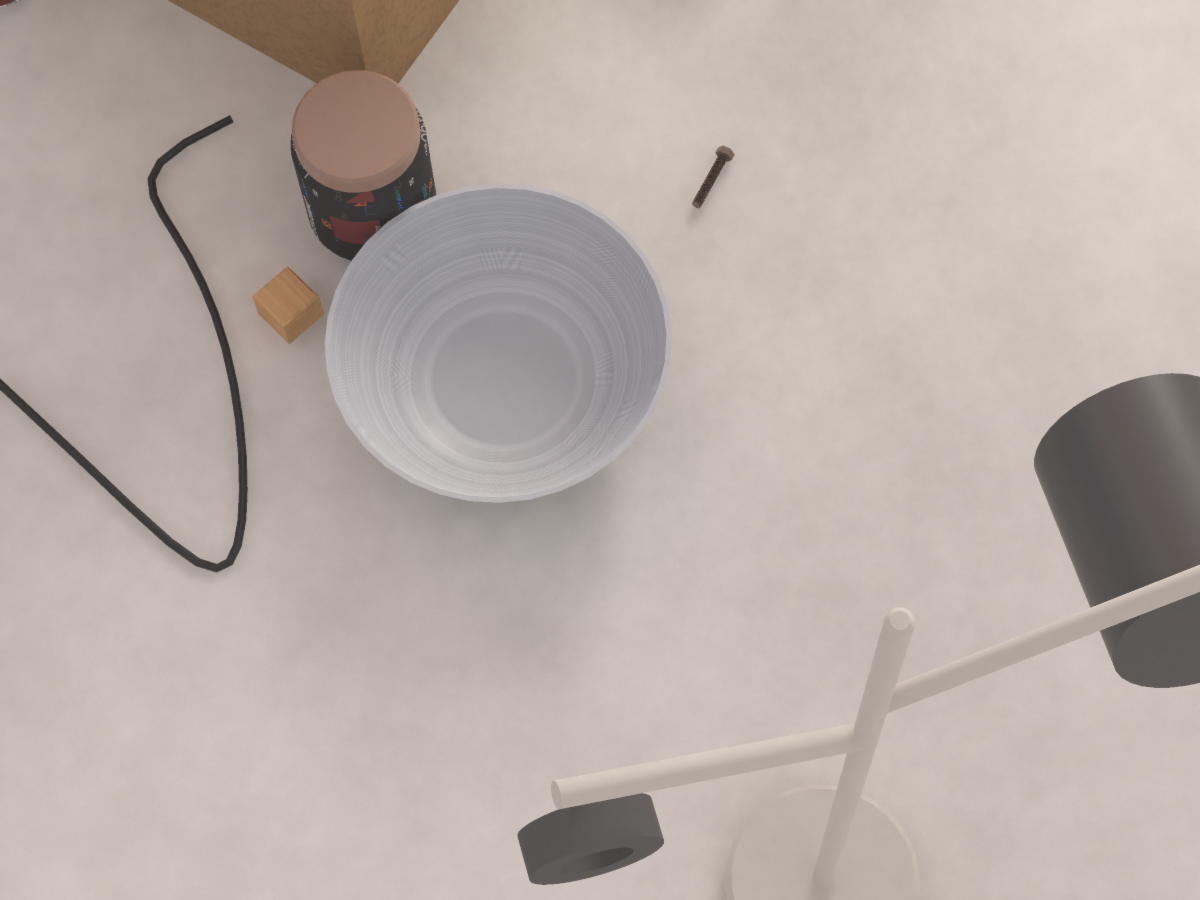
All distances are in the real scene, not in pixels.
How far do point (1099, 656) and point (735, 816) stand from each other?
8.50 inches

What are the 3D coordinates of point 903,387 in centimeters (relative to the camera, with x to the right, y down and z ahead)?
(17.0, -3.5, 148.6)

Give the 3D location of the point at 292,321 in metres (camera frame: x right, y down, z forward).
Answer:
(-0.172, -0.072, 1.481)

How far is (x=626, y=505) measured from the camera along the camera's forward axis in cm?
146.4

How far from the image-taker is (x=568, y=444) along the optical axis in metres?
1.466

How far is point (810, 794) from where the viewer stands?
1390 millimetres

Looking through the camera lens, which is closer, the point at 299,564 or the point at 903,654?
the point at 903,654

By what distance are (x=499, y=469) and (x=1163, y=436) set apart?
1.612 feet

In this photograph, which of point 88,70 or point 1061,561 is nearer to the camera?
point 1061,561

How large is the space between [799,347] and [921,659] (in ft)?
0.634

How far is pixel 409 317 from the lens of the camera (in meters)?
1.491

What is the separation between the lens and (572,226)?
1477mm

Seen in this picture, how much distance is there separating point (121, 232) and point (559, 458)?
294 mm

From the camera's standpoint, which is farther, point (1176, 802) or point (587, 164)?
point (587, 164)

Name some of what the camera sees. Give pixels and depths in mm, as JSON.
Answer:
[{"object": "jar", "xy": [358, 157], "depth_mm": 1429}, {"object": "block", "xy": [288, 305], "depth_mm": 1482}]

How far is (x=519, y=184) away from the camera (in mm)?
1470

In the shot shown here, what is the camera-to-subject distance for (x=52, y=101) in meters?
1.561

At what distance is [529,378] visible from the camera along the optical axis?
1488 millimetres
